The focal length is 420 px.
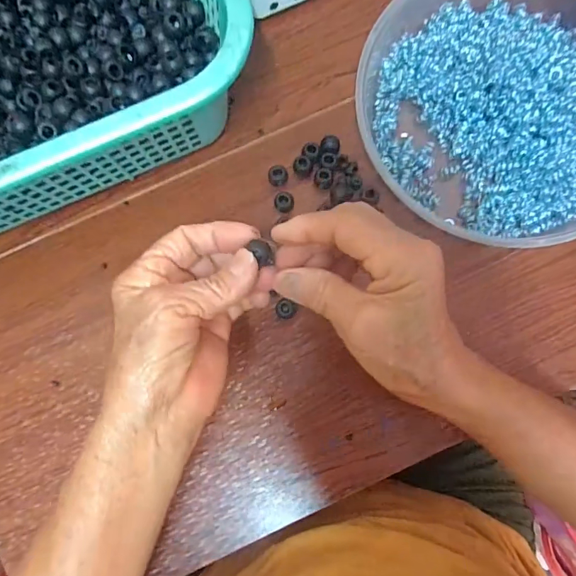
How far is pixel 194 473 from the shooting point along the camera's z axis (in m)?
0.306

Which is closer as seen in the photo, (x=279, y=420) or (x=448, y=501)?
(x=279, y=420)

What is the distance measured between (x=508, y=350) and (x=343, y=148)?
0.206 metres

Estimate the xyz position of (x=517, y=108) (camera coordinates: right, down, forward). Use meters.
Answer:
(0.169, -0.130, 0.323)

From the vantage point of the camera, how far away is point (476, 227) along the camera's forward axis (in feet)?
1.086

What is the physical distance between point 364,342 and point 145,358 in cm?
10.7

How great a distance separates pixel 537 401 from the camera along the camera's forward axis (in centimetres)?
22.7

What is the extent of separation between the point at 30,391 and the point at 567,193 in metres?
0.428

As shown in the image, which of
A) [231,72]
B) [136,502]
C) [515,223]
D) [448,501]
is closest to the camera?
[136,502]

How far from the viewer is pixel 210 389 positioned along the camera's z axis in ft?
0.756

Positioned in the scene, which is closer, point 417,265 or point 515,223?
point 417,265

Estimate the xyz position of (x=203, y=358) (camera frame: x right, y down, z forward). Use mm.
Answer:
(-46, 40, 233)

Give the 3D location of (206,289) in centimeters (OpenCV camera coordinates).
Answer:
(-4.2, 0.2, 22.6)

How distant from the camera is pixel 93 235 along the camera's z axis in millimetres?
349

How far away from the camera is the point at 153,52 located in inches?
12.61

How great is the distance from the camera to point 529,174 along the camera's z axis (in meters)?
0.320

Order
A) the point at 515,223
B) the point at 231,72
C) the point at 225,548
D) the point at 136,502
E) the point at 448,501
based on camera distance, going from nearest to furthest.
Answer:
the point at 136,502
the point at 231,72
the point at 225,548
the point at 515,223
the point at 448,501

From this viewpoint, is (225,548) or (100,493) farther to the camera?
(225,548)

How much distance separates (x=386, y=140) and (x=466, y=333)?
6.48 inches

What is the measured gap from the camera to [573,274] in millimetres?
328

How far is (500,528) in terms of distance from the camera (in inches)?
14.15

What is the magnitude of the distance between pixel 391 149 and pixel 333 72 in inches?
3.51

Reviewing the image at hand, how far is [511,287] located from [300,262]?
0.603 ft
